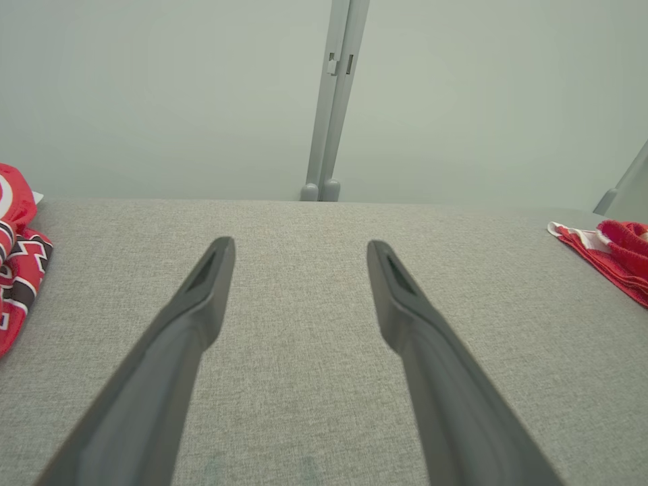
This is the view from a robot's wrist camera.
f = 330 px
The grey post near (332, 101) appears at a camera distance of 24 in.
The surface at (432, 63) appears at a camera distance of 25 in.
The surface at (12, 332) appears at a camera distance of 7 in.
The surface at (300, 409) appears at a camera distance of 7 in.
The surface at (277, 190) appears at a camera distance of 27 in.
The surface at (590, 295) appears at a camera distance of 13 in.
